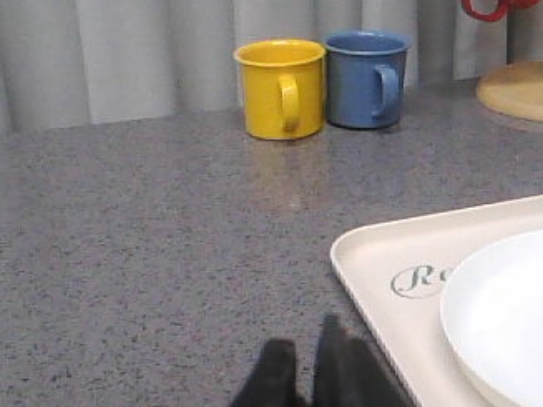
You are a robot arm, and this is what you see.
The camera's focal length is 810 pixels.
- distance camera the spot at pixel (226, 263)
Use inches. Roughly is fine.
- about 20 in
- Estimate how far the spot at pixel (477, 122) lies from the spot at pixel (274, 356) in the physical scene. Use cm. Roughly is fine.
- about 62 cm
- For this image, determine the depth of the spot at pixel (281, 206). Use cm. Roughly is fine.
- about 57 cm
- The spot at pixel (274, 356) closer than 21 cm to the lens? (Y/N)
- Y
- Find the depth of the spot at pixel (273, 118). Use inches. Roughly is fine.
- about 27 in
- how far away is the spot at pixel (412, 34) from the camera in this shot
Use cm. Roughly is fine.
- about 78 cm
